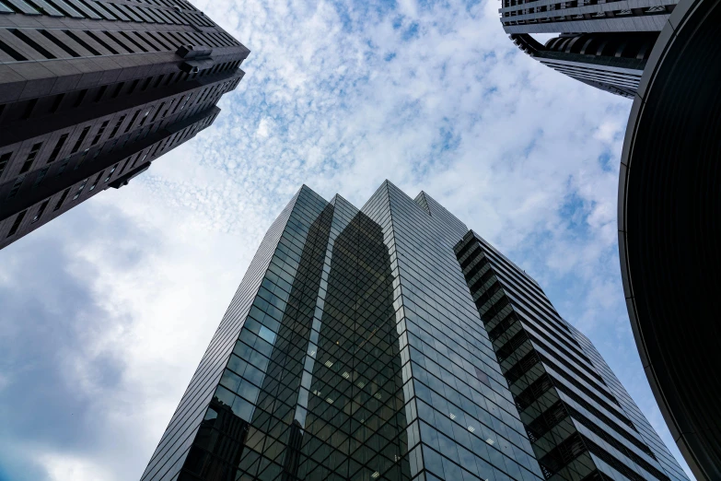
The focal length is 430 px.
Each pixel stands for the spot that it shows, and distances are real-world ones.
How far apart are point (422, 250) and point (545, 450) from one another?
24371 mm

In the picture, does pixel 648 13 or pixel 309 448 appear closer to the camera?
pixel 309 448

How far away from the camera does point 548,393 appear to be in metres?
37.7

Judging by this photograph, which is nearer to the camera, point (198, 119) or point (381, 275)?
point (381, 275)

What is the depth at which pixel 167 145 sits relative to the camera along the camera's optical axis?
6475 cm

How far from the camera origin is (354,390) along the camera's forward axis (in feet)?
96.8

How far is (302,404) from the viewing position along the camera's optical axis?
2825 cm

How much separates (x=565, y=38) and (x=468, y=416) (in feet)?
252

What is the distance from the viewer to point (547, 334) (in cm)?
5025

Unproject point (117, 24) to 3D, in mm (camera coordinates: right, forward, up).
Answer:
(-24883, 44312, 22102)

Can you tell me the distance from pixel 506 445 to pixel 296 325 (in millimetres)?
17494

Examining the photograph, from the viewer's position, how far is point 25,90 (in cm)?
2658

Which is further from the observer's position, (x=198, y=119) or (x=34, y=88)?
(x=198, y=119)

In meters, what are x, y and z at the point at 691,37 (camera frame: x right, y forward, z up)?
(11.77, 15.37, 7.21)

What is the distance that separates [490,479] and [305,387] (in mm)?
12793

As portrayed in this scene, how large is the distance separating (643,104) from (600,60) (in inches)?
1769

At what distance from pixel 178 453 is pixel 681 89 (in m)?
28.3

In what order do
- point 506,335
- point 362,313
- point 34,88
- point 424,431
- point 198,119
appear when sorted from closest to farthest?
point 424,431 < point 34,88 < point 362,313 < point 506,335 < point 198,119

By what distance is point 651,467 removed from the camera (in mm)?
40094

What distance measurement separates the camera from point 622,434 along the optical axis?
4231 cm

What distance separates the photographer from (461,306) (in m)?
44.1

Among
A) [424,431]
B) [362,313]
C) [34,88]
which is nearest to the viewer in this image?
[424,431]

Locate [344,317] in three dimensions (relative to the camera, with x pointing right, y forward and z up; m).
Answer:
(-1.37, 38.00, -6.75)
